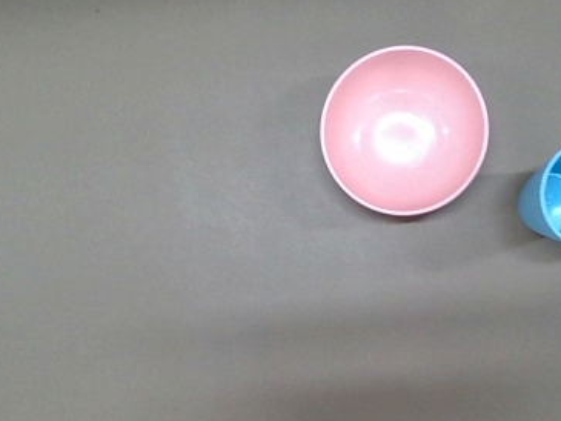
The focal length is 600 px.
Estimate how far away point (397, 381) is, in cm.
55.0
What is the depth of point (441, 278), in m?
0.54
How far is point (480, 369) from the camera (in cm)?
54.5
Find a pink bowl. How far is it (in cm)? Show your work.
Location: (406, 125)
Edge pixels: (404, 46), (404, 214)
Apparent size = 214 − 46 = 168 px
Physical size ≈ 13.6 cm
Depth = focal length × physical size ÷ apparent size = 600 × 13.6 ÷ 168 = 48.6 cm
